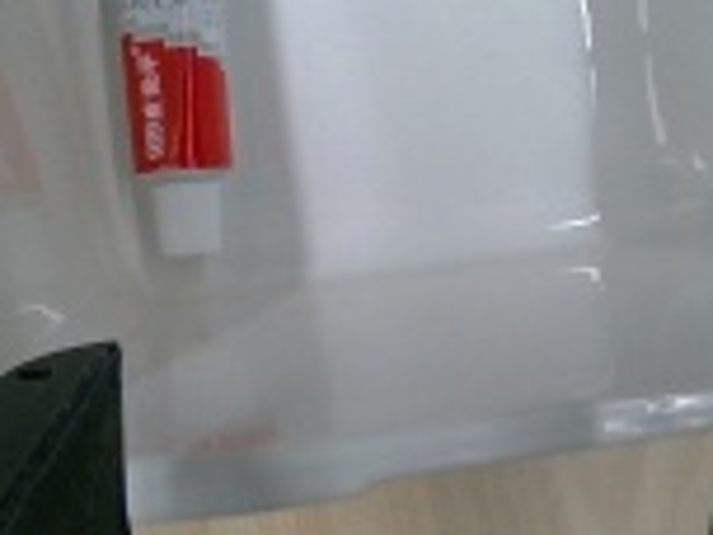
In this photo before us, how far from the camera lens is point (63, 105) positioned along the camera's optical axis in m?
0.23

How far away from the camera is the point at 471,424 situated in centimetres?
12.4

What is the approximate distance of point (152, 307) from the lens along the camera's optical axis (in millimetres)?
243

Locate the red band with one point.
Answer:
(180, 105)

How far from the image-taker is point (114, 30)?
0.23 metres

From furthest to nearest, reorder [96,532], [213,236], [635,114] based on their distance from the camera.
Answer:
[635,114]
[213,236]
[96,532]

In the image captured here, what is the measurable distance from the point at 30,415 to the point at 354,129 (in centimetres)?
16.6

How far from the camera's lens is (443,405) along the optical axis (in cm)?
13.4

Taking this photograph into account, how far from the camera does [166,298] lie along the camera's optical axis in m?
0.24

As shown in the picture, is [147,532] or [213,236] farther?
[147,532]

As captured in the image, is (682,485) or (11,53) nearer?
(11,53)

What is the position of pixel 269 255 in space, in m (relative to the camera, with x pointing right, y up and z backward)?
(-0.021, 0.002, -0.243)

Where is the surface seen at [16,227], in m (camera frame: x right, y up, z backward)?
(-0.080, 0.009, -0.238)

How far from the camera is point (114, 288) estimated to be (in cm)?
24.3

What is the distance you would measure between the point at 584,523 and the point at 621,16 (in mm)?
127

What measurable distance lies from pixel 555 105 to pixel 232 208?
8.1cm

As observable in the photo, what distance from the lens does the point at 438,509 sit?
10.24 inches

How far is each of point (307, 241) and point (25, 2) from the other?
8.3 cm
